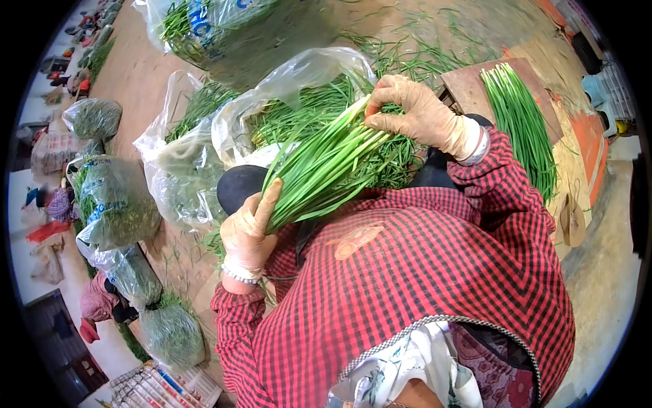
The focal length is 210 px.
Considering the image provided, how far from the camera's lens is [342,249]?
0.272 m

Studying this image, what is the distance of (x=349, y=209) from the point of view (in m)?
0.406

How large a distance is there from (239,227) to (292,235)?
157 millimetres

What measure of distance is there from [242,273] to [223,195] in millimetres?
192

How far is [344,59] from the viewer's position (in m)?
0.602

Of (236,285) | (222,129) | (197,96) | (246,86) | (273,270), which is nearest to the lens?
(236,285)

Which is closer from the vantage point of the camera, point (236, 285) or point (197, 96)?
point (236, 285)

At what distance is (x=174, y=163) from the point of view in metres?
0.571

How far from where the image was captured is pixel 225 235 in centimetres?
29.1

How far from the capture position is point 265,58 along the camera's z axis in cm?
60.3

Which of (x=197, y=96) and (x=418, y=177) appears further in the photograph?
(x=197, y=96)

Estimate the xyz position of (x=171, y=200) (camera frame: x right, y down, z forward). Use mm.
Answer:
(-506, -20, 531)

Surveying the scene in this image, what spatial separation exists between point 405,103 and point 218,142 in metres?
0.598

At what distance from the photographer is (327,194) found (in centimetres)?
31.7

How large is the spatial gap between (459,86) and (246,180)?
1.908ft

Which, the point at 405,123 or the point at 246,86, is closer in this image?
the point at 405,123

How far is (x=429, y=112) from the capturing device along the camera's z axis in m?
0.202

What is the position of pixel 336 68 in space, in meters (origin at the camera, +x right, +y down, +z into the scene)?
(0.031, -0.521, 0.659)

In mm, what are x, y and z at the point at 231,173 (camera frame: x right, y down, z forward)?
(-217, -73, 425)

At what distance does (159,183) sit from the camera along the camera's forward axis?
498 mm

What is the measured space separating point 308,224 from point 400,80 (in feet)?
0.991

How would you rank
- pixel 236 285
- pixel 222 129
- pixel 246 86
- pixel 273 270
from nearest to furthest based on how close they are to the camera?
pixel 236 285 → pixel 273 270 → pixel 222 129 → pixel 246 86

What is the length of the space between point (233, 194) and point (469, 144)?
423 mm
